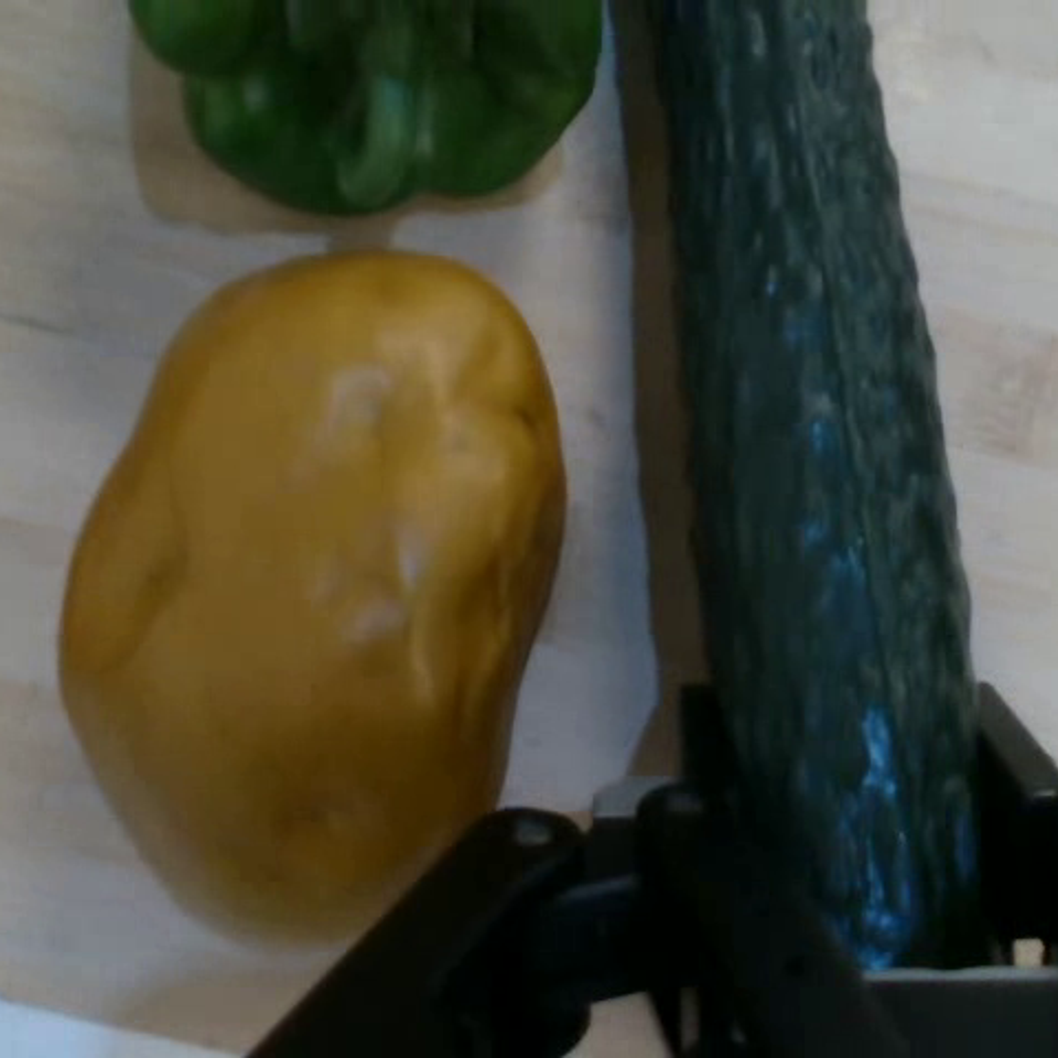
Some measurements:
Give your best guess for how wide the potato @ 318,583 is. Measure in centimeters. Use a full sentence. The real-world width of the potato @ 318,583 is close to 5.9 cm.
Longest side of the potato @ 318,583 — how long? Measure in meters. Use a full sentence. The overall length of the potato @ 318,583 works out to 0.101 m.
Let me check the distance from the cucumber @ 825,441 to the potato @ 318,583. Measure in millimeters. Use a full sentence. A straight line from the cucumber @ 825,441 to the potato @ 318,583 would be 61 mm long.
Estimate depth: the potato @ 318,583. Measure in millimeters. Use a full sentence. The potato @ 318,583 appears at a camera distance of 156 mm.
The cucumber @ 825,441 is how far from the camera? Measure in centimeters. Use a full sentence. From the lens, the cucumber @ 825,441 is about 15.4 cm away.
